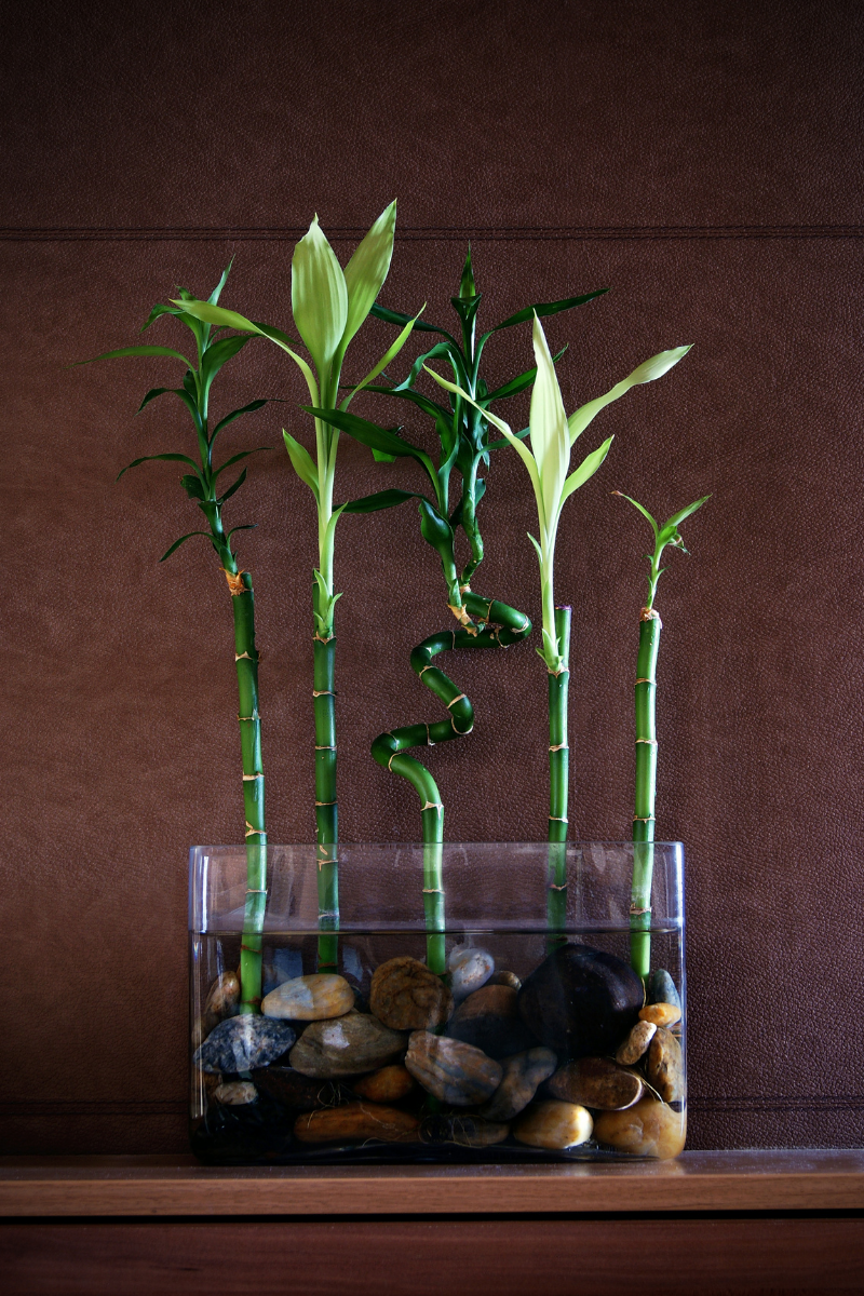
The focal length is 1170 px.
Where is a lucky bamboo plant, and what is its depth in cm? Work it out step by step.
Pixel: (326, 352)
Opposite edges: (316, 218), (322, 970)
Span in pixels = √((322 - 316)² + (970 - 218)²) = 752 px
True span ≈ 33.0 cm
Depth = focal length · true span / span in pixels = 1170 · 33.0 / 752 = 51.3 cm
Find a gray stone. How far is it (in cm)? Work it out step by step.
Pixel: (346, 1045)
Opposite edges: (291, 1055), (406, 1037)
Span in pixels = √((406 - 291)² + (1055 - 1037)²) = 116 px
True span ≈ 4.7 cm
Depth = focal length · true span / span in pixels = 1170 · 4.7 / 116 = 47.4 cm
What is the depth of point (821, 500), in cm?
62.4
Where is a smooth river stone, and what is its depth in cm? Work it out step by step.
Pixel: (580, 1000)
Opposite edges: (520, 1009), (643, 994)
Span in pixels = √((643 - 520)² + (1009 - 994)²) = 124 px
True span ≈ 5.0 cm
Depth = focal length · true span / span in pixels = 1170 · 5.0 / 124 = 47.2 cm
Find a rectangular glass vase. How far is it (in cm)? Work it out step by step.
Pixel: (437, 1002)
Opposite edges: (193, 1006), (683, 998)
Span in pixels = √((683 - 193)² + (1006 - 998)²) = 490 px
True span ≈ 20.2 cm
Depth = focal length · true span / span in pixels = 1170 · 20.2 / 490 = 48.2 cm
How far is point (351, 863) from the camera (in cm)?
49.1
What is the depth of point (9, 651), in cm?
61.5
